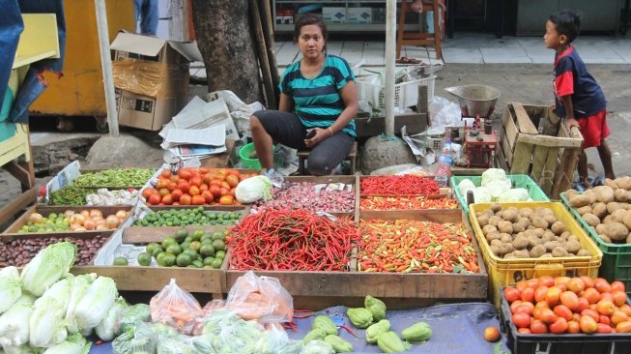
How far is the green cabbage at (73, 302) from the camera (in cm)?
351.2
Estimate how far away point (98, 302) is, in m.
3.470
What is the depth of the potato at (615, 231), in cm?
367.0
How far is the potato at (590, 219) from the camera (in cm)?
389.1
